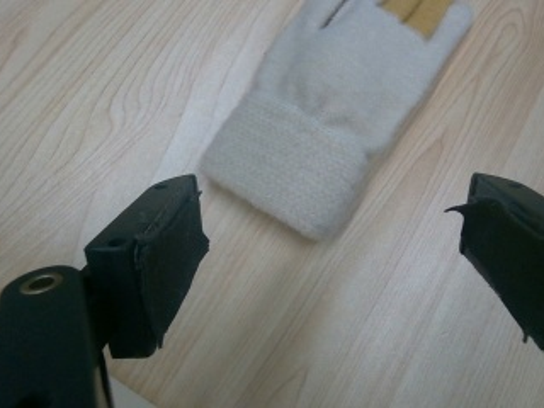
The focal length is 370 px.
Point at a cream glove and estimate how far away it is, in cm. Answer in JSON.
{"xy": [347, 109], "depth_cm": 18.9}
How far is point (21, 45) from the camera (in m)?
0.205
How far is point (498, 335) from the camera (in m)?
0.185
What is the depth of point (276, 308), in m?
0.178
